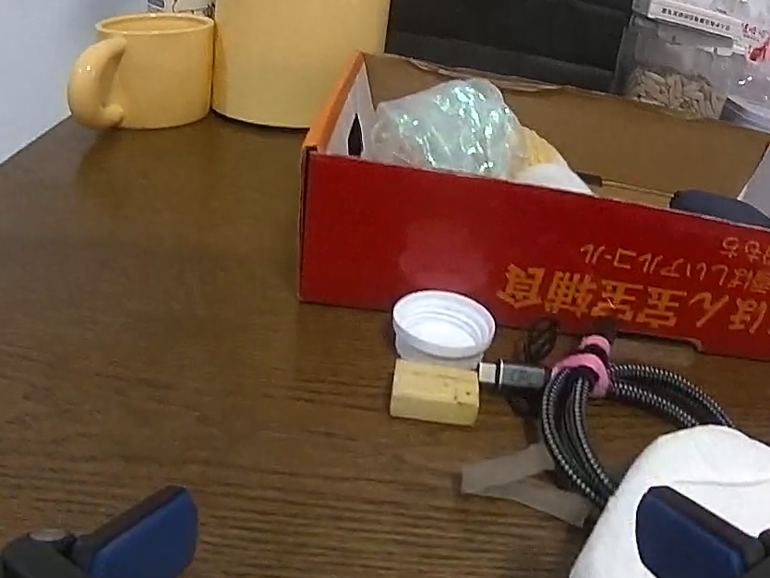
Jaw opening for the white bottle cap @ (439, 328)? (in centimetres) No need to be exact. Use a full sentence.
To grasp the white bottle cap @ (439, 328), the gripper must open about 4 centimetres.
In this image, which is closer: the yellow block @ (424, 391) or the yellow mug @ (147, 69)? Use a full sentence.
Of the yellow block @ (424, 391) and the yellow mug @ (147, 69), the camera is closer to the yellow block.
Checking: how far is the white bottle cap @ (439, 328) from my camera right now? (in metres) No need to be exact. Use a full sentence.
Measured from the camera, the white bottle cap @ (439, 328) is 0.27 metres away.
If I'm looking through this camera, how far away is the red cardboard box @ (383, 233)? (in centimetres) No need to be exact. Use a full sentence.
From where the picture was taken, the red cardboard box @ (383, 233) is about 28 centimetres away.
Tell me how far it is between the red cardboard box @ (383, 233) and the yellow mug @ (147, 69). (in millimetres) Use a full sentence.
The Euclidean distance from the red cardboard box @ (383, 233) to the yellow mug @ (147, 69) measures 290 millimetres.
